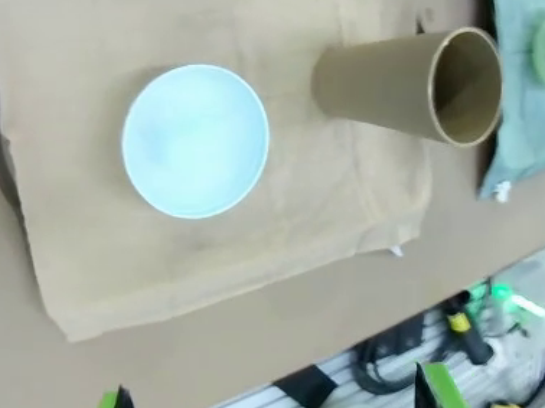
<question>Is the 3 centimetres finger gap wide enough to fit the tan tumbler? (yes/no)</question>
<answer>No</answer>
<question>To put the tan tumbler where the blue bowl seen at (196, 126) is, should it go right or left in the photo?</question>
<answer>Left</answer>
